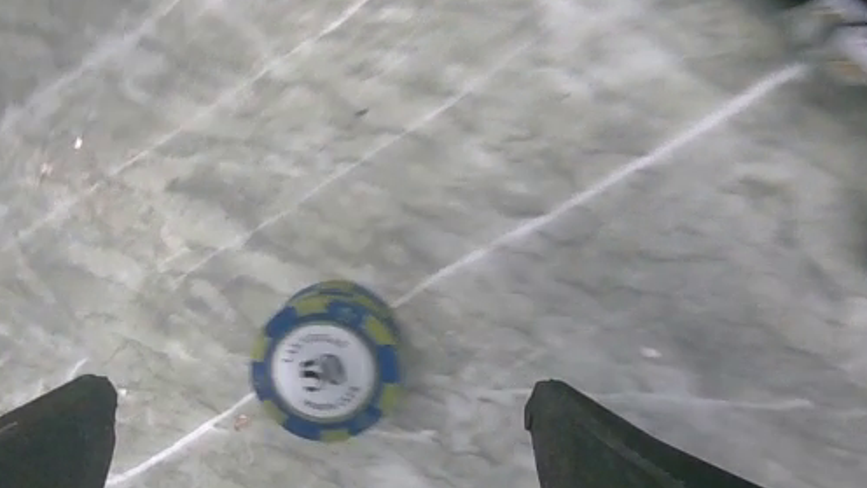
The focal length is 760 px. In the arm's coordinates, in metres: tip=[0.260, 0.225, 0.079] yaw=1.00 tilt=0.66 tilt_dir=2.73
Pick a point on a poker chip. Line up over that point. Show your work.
Poker chip: pixel (325, 354)
Where the gripper would land: (350, 328)
Gap right in the picture: about -0.007 m
Gap up in the picture: about -0.007 m
Picture right, in the arm's axes = (cos(yaw), sin(yaw)) = (cos(1.00), sin(1.00)) = (0.540, 0.841)
Picture up, in the arm's axes = (-sin(yaw), cos(yaw)) = (-0.841, 0.540)
Move = gap right * picture right + gap up * picture up = -0.007 * (0.540, 0.841) + (-0.007) * (-0.841, 0.540) = (0.002, -0.010) m
Target = tip + move = (0.260, 0.225) + (0.002, -0.010) = (0.262, 0.215) m
Distance to move = sqrt(0.002^2 + (-0.010)^2) = 0.010 m
Lined up to begin with (within 0.02 m)? 0.010 < 0.02, so yes
